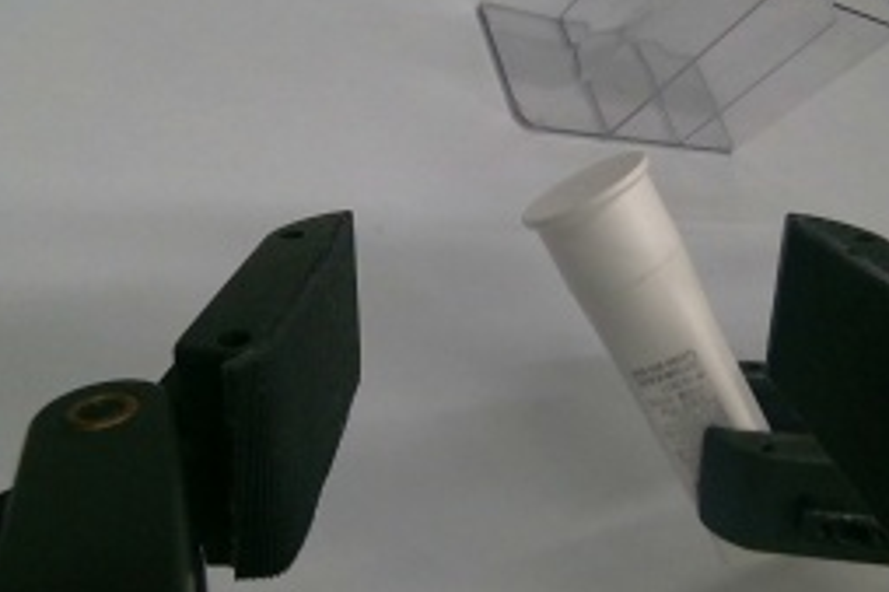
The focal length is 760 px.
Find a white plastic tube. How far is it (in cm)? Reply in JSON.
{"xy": [600, 218], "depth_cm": 14.0}
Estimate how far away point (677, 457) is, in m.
0.155
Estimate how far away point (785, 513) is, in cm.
14.5
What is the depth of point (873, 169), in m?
0.426
